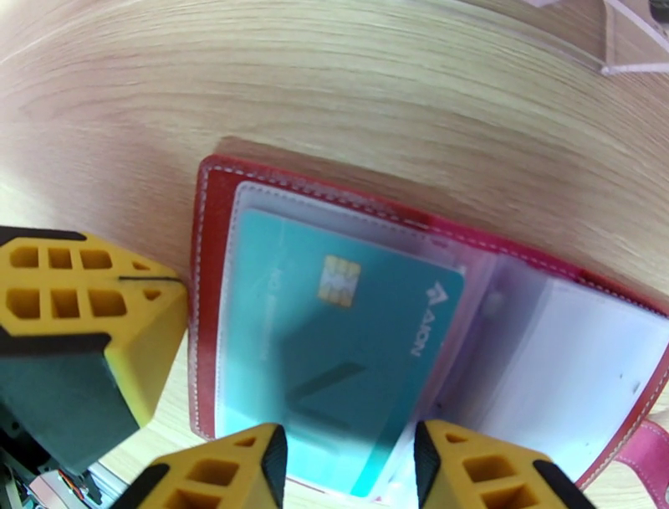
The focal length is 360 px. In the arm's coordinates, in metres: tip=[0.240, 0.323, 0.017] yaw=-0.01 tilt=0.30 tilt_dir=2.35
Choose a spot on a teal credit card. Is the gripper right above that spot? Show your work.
Teal credit card: pixel (335, 322)
Going straight down, the gripper lands at: (355, 431)
Gap right in the image ≈ -0.004 m
Gap up in the image ≈ 0.035 m
Image right, in the arm's axes = (cos(yaw), sin(yaw)) = (cos(-0.01), sin(-0.01)) = (1.000, -0.010)
Image up, in the arm's axes = (-sin(yaw), cos(yaw)) = (0.010, 1.000)
Move = gap right × image right + gap up × image up = -0.004 × (1.000, -0.010) + 0.035 × (0.010, 1.000) = (-0.004, 0.035) m
New position = tip + move = (0.240, 0.323) + (-0.004, 0.035) = (0.236, 0.358) m
Length of the move = √((-0.004)² + 0.035²) = 0.035 m
Lined up (within 0.02 m)? 0.035 ≥ 0.02, so no
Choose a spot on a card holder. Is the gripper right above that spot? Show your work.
Card holder: pixel (530, 383)
Going straight down, the gripper lands at: (355, 431)
Gap right in the image ≈ 0.047 m
Gap up in the image ≈ 0.018 m
Image right, in the arm's axes = (cos(yaw), sin(yaw)) = (cos(-0.01), sin(-0.01)) = (1.000, -0.010)
Image up, in the arm's axes = (-sin(yaw), cos(yaw)) = (0.010, 1.000)
Move = gap right × image right + gap up × image up = 0.047 × (1.000, -0.010) + 0.018 × (0.010, 1.000) = (0.047, 0.018) m
New position = tip + move = (0.240, 0.323) + (0.047, 0.018) = (0.287, 0.341) m
Length of the move = √(0.047² + 0.018²) = 0.050 m
Lined up (within 0.02 m)? 0.050 ≥ 0.02, so no
